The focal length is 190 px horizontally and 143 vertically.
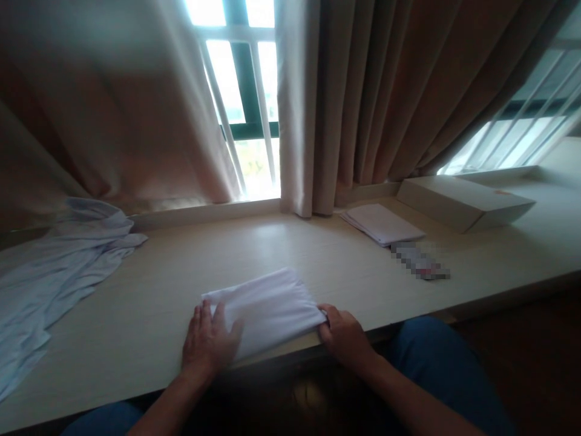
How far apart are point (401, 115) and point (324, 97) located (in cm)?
36.5

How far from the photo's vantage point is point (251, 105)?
25.33 inches

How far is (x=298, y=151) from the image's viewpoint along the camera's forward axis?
1.983 ft

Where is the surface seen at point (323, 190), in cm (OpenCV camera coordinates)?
(11.6, -12.8, 68.2)

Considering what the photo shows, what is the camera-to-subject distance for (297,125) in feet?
1.821

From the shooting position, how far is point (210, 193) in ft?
2.407

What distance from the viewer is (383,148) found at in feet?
2.515

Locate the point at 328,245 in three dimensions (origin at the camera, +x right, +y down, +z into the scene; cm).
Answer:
(13.0, 12.6, 65.0)

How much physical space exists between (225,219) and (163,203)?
0.259 meters

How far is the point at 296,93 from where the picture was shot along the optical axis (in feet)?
1.658

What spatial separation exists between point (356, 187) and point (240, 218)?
508 millimetres

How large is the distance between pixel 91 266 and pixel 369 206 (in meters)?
0.925

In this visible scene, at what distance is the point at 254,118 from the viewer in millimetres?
675

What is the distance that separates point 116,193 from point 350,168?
82.9 centimetres

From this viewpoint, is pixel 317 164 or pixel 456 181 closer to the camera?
pixel 317 164

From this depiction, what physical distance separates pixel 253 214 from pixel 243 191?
15.7 centimetres

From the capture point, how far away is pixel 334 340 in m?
0.331

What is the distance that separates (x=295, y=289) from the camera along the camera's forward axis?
0.444 metres

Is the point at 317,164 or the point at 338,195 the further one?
the point at 338,195

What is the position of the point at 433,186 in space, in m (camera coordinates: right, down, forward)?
(0.578, -0.170, 0.768)
